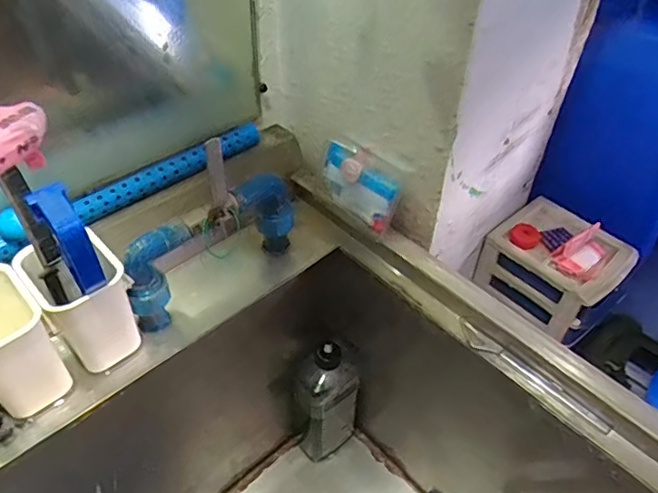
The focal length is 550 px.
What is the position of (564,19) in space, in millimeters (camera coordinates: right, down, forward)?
(251, -243, 585)

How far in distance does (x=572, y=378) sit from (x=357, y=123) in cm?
34.5

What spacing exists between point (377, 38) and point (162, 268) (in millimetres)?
305

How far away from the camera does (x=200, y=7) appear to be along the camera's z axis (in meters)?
0.713

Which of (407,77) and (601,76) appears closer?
(407,77)

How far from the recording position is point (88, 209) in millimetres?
565

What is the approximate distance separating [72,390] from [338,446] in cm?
46.8

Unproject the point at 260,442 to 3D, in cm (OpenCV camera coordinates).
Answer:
(-10.6, 30.3, 84.8)

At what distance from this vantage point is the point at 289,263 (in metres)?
0.657

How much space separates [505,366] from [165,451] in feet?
1.785

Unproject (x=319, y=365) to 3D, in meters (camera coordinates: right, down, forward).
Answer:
(-0.013, 0.157, 0.720)

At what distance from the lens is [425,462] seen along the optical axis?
82.2 centimetres

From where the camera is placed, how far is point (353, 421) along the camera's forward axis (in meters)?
0.852

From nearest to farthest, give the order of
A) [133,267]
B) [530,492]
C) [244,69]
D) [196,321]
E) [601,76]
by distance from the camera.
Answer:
[133,267] < [196,321] < [244,69] < [530,492] < [601,76]

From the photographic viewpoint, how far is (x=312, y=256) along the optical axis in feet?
2.143

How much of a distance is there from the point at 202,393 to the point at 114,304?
15.08 inches

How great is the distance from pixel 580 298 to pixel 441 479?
1.122 ft

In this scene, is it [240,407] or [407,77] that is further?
[240,407]

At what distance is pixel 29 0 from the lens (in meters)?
0.981

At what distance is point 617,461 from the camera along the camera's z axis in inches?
18.77

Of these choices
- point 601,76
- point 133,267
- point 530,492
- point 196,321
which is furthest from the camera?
point 601,76

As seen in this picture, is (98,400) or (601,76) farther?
(601,76)

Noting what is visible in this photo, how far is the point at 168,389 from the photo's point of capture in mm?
831
